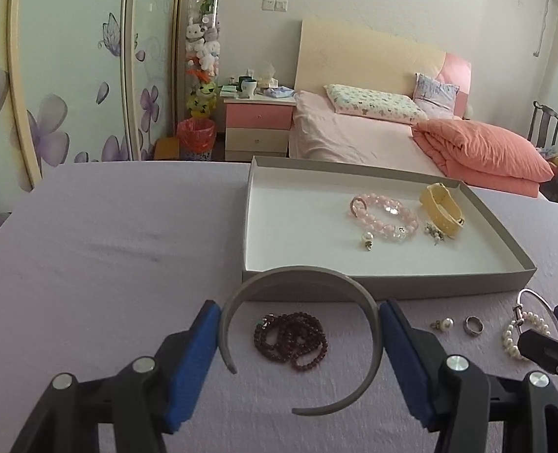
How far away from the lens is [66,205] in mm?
324

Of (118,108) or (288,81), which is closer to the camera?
(118,108)

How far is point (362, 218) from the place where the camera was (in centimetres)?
34.3

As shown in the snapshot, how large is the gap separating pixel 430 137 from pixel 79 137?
1642 mm

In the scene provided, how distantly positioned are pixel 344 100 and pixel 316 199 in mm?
1591

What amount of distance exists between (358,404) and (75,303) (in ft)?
0.801

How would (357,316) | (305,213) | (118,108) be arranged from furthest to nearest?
(118,108), (305,213), (357,316)

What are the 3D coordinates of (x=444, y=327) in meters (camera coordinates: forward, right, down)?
(0.224, 0.143, 0.088)

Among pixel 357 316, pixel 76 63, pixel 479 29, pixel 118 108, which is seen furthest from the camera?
pixel 479 29

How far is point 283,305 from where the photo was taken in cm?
24.3

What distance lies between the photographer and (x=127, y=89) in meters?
1.204

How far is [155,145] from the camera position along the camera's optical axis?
172.6cm

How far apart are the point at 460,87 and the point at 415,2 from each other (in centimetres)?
82.7

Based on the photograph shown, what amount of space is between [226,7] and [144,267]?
7.007 feet

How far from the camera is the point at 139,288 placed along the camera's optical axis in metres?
0.240

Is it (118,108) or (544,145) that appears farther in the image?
(544,145)

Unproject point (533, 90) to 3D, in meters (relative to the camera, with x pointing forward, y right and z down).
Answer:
(2.037, 2.607, -1.457)

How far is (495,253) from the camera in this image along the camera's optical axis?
318 millimetres

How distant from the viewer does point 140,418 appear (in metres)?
0.051

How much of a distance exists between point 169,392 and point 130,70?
149.6 cm

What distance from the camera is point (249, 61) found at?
1947mm

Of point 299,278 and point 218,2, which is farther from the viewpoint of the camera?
point 218,2

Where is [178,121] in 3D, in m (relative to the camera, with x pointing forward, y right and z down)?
(2.115, -0.777, -0.799)
